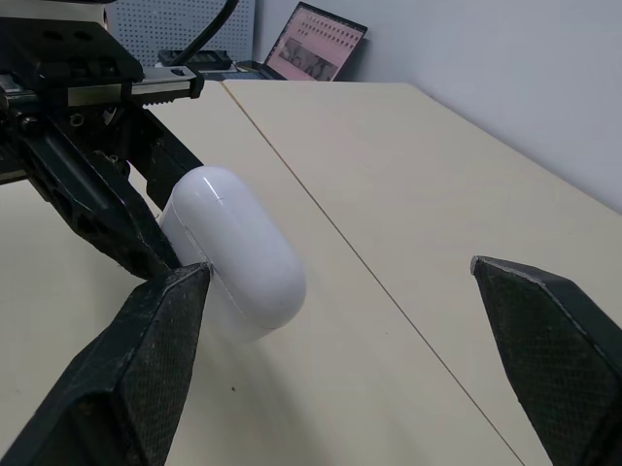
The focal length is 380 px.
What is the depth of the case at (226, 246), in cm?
10.9
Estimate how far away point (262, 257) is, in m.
0.101
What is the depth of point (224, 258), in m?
0.102
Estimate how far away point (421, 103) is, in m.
0.711
